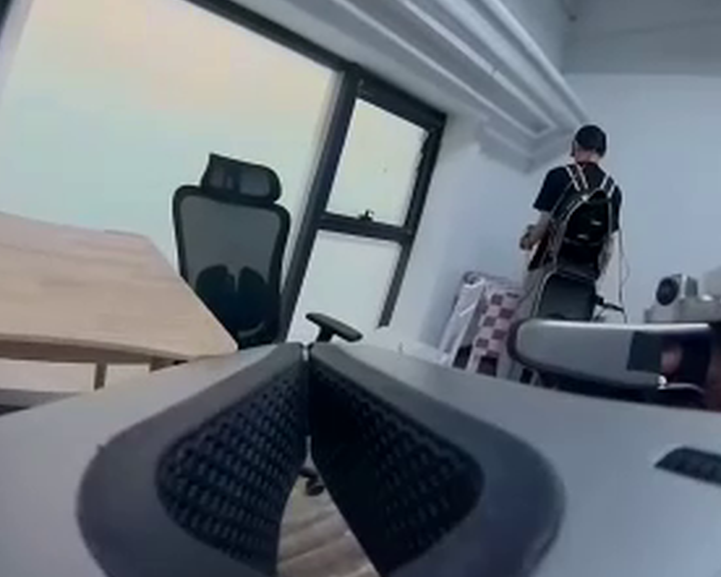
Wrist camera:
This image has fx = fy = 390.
How far is it from pixel (646, 22) over to pixel (497, 285)? Measure in cm.
Answer: 244
Give the pixel coordinates of a person. (Use "NOT_FOUND" if it's out of view.)
Answer: (576, 231)
